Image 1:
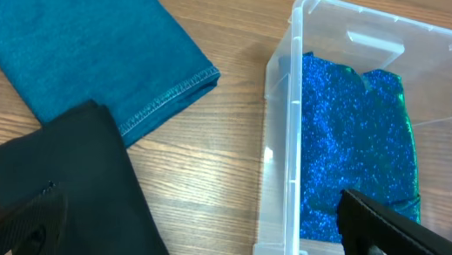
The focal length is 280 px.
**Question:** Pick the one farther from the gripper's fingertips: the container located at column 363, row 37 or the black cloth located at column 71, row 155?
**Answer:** the container

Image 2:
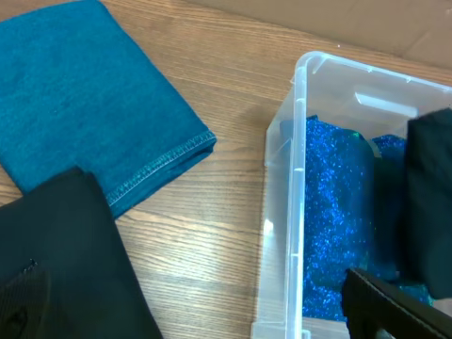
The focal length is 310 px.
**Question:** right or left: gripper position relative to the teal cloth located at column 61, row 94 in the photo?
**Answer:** right

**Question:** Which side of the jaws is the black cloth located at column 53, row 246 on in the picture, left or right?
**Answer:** left

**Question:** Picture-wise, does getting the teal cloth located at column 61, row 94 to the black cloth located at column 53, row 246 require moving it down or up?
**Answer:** down

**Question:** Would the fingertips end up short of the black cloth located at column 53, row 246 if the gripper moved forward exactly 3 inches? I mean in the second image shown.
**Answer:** yes

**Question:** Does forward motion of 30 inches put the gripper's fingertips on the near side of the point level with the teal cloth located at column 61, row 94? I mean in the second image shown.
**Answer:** no

